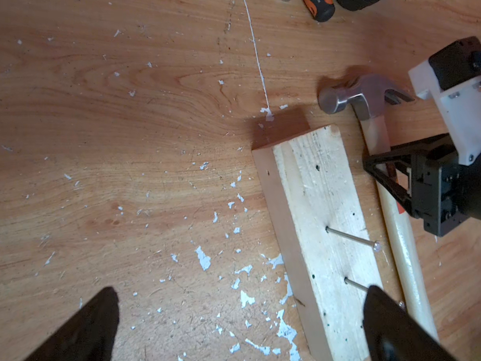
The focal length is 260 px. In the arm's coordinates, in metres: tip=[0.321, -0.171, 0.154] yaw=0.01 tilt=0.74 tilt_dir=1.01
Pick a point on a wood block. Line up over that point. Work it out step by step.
Wood block: pixel (303, 165)
Where the gripper would land: (167, 239)
Gap right in the image ≈ 0.107 m
Gap up in the image ≈ 0.057 m
Image right, in the arm's axes = (cos(yaw), sin(yaw)) = (cos(0.01), sin(0.01)) = (1.000, 0.010)
Image up, in the arm's axes = (-sin(yaw), cos(yaw)) = (-0.010, 1.000)
Move = gap right × image right + gap up × image up = 0.107 × (1.000, 0.010) + 0.057 × (-0.010, 1.000) = (0.106, 0.058) m
New position = tip + move = (0.321, -0.171) + (0.106, 0.058) = (0.427, -0.113) m
Distance to move = √(0.106² + 0.058²) = 0.121 m
Lined up before moving (within 0.02 m)? 0.121 ≥ 0.02, so no
